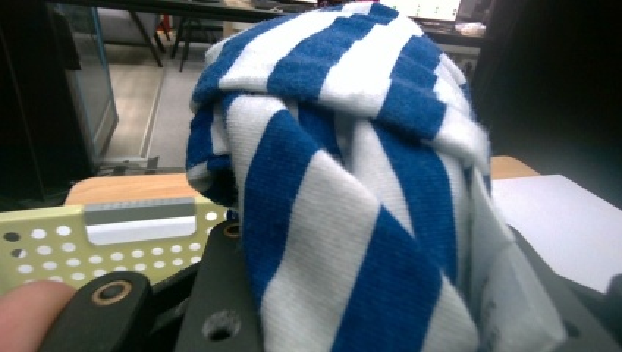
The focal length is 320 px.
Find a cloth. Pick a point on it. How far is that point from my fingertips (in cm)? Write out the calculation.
Where the fingertips would meet: pixel (339, 181), depth ~ 11.2 cm
Cloth: pixel (352, 182), depth ~ 5.8 cm
Ahead = object depth - fingertip depth = 5.8 - 11.2 = -5.4 cm
Right of the fingertips ~ -0.2 cm
Down from the fingertips ~ -0.1 cm
Straight-line distance = sqrt(ahead**2 + right**2 + down**2) = sqrt((-5.4)**2 + (-0.2)**2 + (-0.1)**2) = 5.4 cm
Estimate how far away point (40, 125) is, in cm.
107.8
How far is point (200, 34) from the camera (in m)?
2.985
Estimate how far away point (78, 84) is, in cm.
118.9
